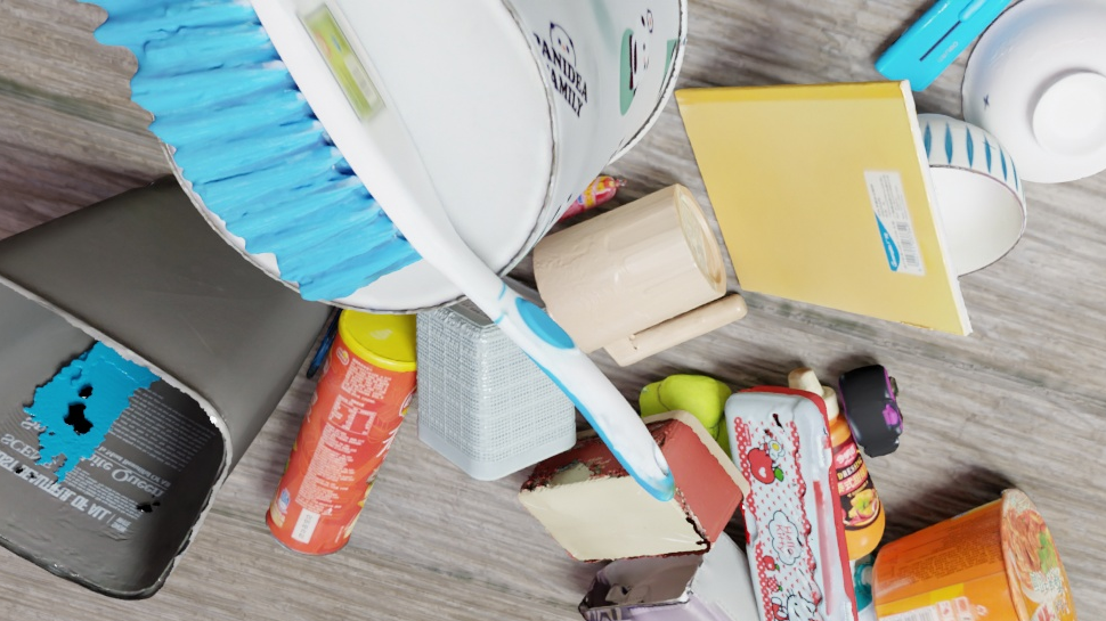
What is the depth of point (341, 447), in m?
0.77
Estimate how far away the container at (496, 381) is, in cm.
73.4
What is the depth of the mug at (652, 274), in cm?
71.0
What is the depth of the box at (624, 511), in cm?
75.8
